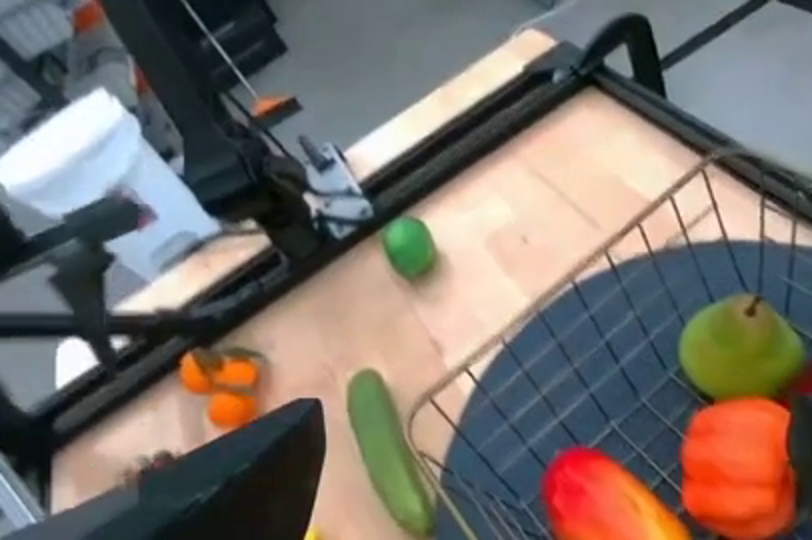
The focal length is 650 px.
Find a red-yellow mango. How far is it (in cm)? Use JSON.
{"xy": [621, 535], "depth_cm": 36.2}
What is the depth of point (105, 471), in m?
0.650
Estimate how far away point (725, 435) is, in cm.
35.4
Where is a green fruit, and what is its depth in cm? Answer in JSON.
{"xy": [743, 345], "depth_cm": 38.7}
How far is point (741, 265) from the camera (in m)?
0.504
